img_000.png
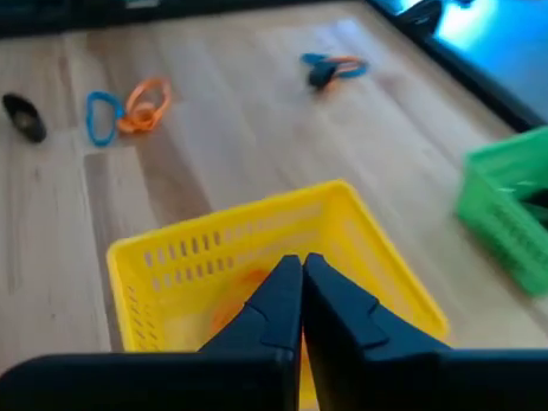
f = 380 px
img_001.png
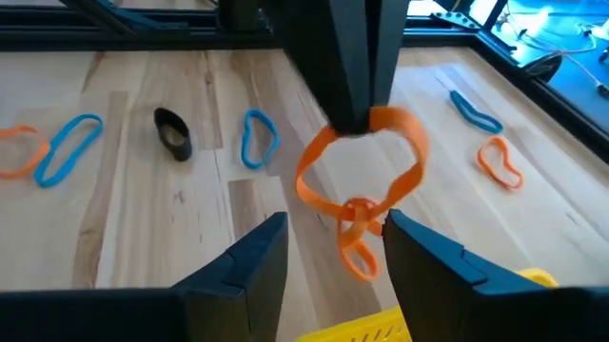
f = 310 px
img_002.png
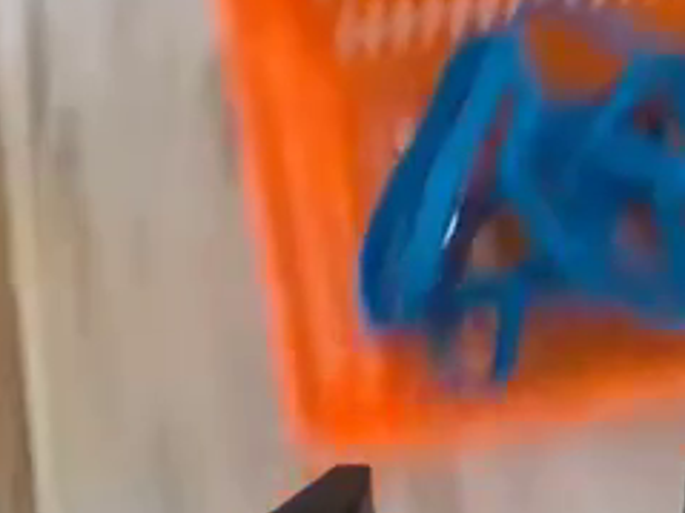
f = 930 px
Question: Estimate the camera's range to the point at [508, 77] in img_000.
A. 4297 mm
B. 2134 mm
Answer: B. 2134 mm

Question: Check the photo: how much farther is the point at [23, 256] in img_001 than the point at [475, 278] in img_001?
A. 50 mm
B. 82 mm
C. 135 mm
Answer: C. 135 mm

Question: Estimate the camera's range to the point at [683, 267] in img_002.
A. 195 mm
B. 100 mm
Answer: A. 195 mm

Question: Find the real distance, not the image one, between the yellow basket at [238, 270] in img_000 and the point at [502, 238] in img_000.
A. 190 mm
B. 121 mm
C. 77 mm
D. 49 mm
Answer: A. 190 mm

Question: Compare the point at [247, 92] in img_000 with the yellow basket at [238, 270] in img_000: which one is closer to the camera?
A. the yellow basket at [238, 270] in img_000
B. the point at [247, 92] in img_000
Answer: A. the yellow basket at [238, 270] in img_000

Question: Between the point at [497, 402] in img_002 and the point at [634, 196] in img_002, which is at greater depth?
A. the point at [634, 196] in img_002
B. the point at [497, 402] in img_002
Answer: A. the point at [634, 196] in img_002

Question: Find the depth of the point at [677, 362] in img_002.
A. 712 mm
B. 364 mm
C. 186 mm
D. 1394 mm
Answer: C. 186 mm

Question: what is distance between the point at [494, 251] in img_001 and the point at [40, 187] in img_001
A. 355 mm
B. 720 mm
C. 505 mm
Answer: A. 355 mm

